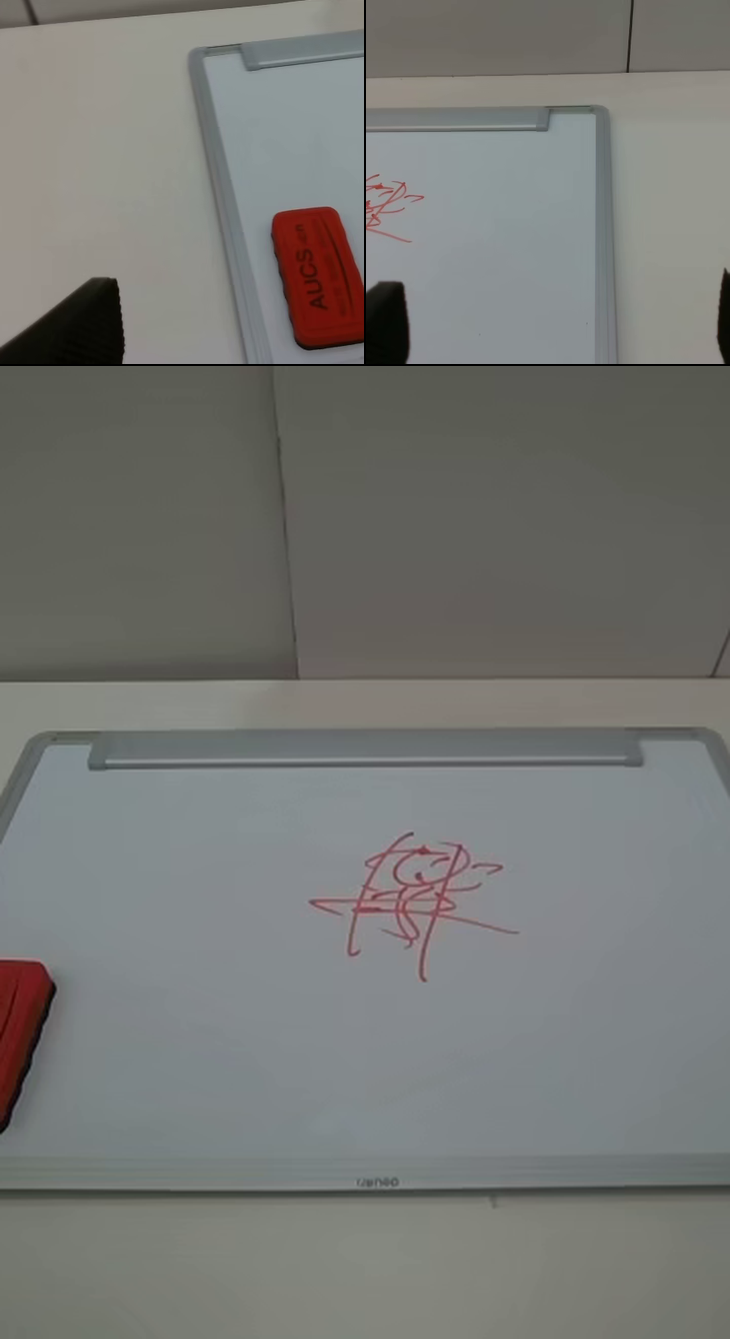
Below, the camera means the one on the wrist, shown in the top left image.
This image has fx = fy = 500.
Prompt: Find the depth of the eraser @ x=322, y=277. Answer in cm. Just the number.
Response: 37.9

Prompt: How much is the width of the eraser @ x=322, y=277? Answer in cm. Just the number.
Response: 5.8

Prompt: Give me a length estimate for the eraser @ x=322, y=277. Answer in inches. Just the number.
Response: 4.4

